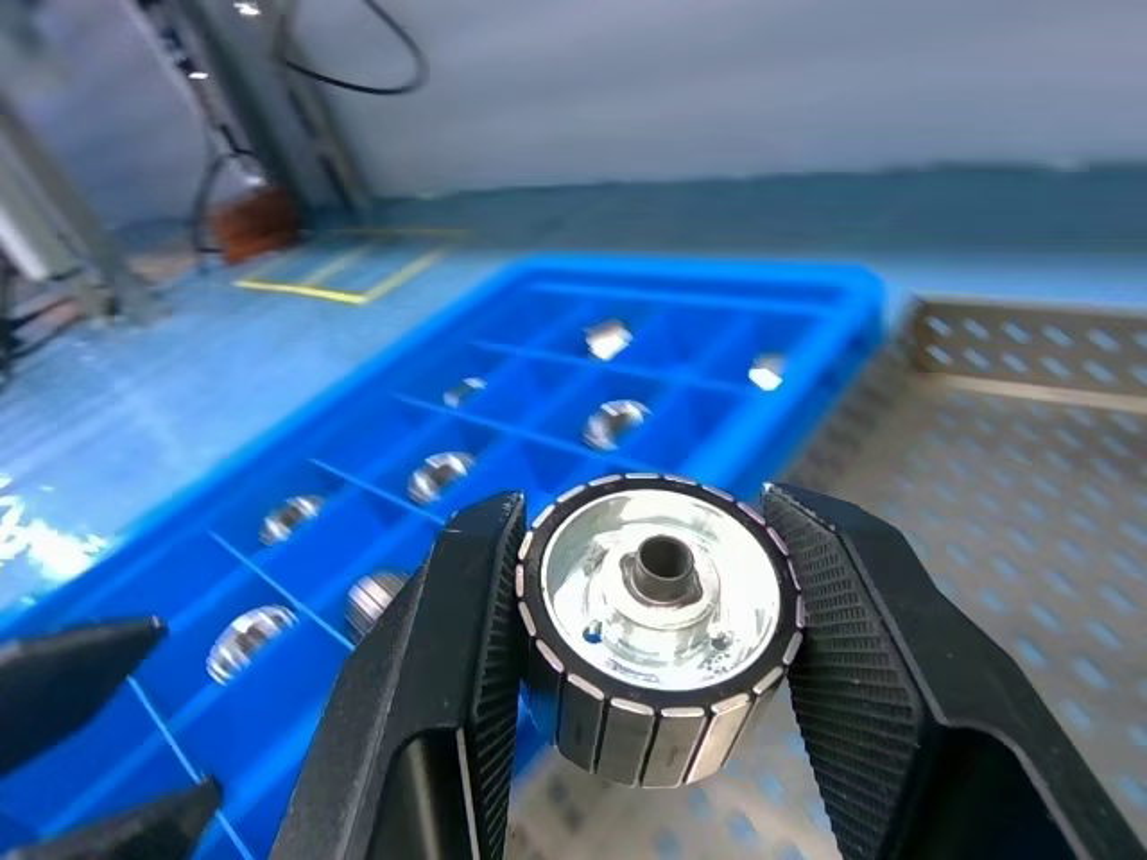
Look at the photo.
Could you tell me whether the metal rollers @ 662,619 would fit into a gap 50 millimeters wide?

Yep.

